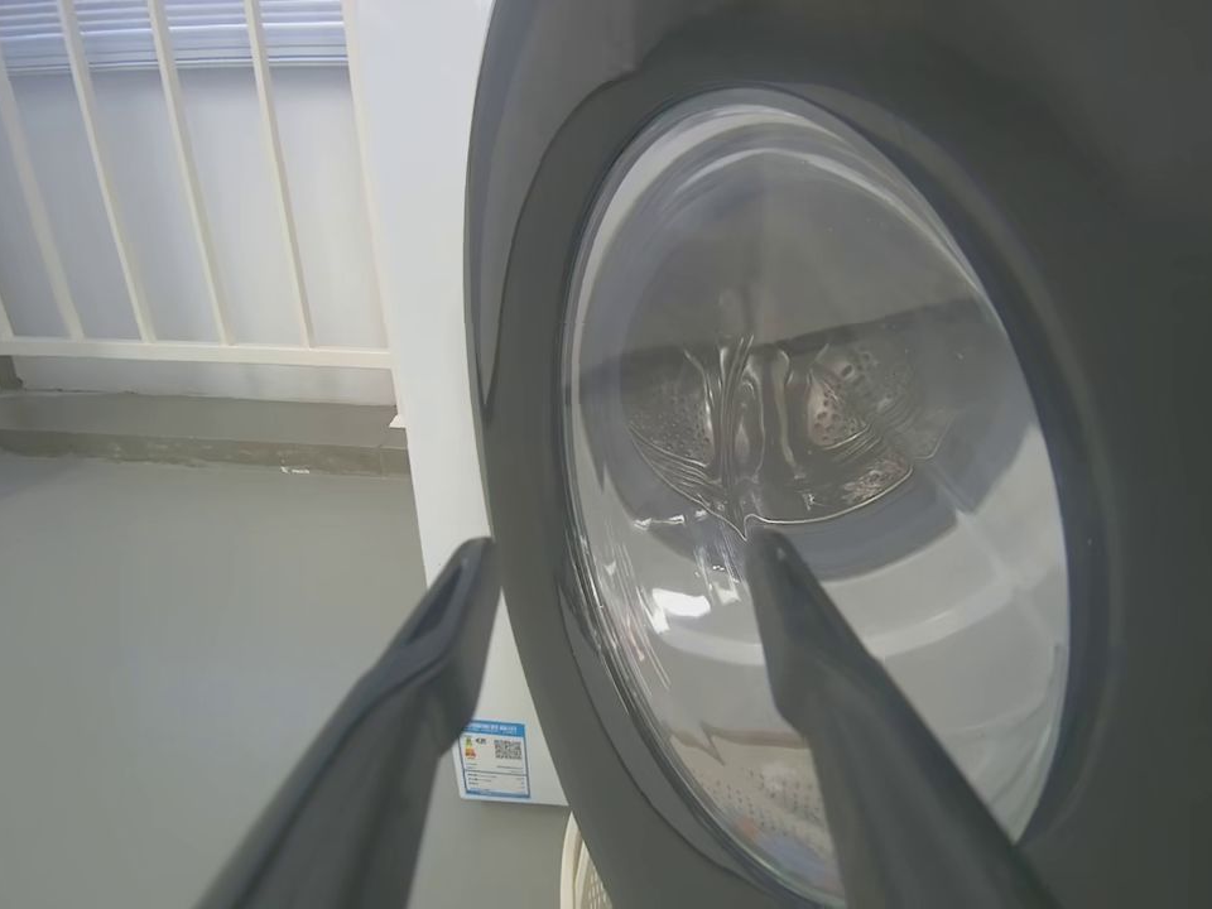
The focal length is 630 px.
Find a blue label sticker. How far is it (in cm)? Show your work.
Location: (494, 740)
Edge pixels: (460, 760), (527, 760)
Apparent span = 527 - 460 = 67 px
True span ≈ 6.2 cm
Distance from the camera = focal length · true span / apparent span = 630 · 6.2 / 67 = 58.3 cm
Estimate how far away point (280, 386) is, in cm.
128.2
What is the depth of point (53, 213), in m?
1.089
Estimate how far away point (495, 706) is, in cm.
54.5
